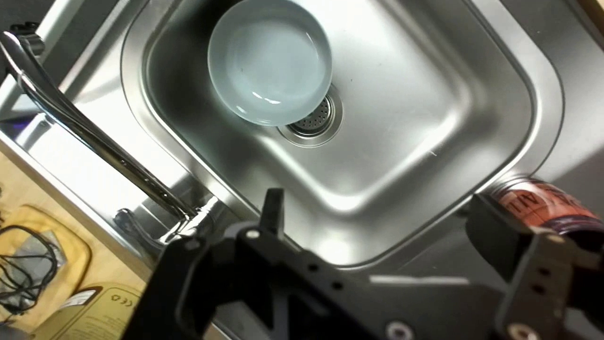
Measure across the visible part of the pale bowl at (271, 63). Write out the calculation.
Real size ≈ 17.6 cm
Edges: (207, 63), (331, 63)
Size in pixels = 331 − 207 = 124 px
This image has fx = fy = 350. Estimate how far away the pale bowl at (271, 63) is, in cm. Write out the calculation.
Depth = focal length × real size ÷ size in pixels = 350 × 17.6 ÷ 124 = 49.7 cm
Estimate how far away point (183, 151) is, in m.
0.450
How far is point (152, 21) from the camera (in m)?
0.406
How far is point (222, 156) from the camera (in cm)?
53.0
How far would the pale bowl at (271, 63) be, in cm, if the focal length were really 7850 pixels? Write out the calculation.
Depth = focal length × real size ÷ size in pixels = 7850 × 17.6 ÷ 124 = 1114.2 cm
